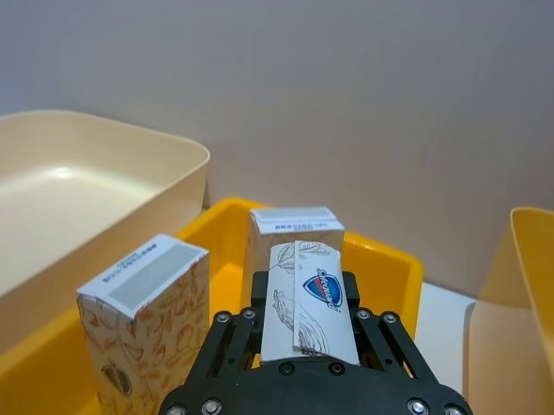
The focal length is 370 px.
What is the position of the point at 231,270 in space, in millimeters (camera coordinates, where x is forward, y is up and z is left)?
(354, -61, 44)

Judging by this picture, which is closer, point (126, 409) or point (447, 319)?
point (126, 409)

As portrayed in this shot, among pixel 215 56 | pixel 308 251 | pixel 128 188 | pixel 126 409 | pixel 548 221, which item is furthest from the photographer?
pixel 128 188

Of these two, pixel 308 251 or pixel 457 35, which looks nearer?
pixel 308 251

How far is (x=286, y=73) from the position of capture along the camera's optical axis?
0.361 m

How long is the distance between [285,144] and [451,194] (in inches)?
6.75

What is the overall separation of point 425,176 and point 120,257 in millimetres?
279

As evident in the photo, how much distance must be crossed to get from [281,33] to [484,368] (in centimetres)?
32.2

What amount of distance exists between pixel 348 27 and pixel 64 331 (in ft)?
1.023

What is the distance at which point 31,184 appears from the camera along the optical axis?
450mm

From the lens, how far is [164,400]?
11.3cm

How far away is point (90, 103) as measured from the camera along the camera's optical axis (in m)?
0.475

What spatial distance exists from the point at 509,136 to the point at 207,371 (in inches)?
12.27

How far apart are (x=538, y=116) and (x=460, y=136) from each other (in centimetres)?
5.9

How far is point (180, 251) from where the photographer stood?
0.203 meters

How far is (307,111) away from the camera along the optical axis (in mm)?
369

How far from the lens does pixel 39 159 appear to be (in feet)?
1.531

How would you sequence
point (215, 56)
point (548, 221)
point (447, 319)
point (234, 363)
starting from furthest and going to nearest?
point (215, 56), point (447, 319), point (548, 221), point (234, 363)

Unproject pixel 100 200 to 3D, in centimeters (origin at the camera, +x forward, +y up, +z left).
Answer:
(43.8, 0.8, 20.9)

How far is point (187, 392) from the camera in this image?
114 mm

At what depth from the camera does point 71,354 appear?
0.642 ft

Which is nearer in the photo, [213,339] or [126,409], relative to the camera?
[213,339]

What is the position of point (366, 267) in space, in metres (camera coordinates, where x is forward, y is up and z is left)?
(0.303, -0.049, -0.074)
